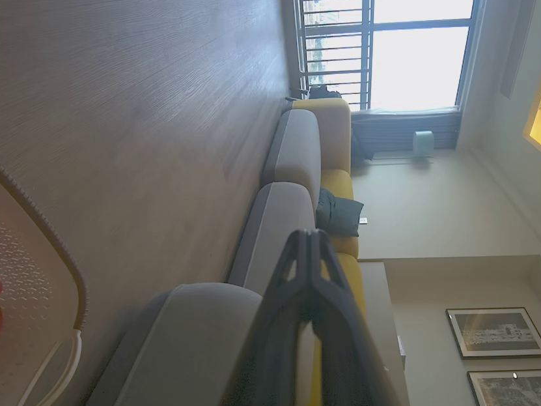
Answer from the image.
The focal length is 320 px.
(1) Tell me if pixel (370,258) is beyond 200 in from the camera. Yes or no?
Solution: No.
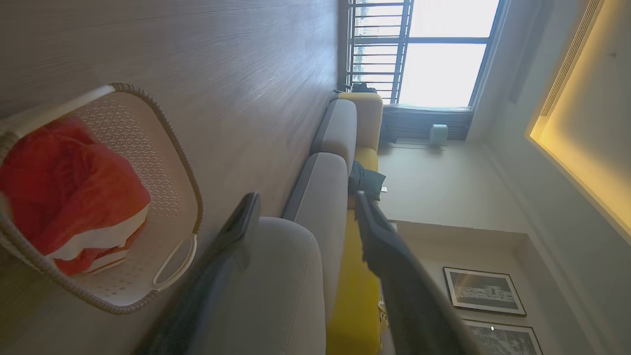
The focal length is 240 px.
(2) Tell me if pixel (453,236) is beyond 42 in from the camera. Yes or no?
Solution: Yes.
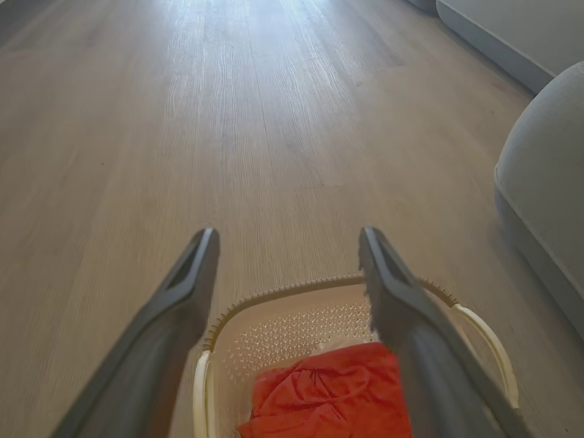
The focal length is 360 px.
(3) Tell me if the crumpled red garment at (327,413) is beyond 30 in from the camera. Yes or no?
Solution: No.
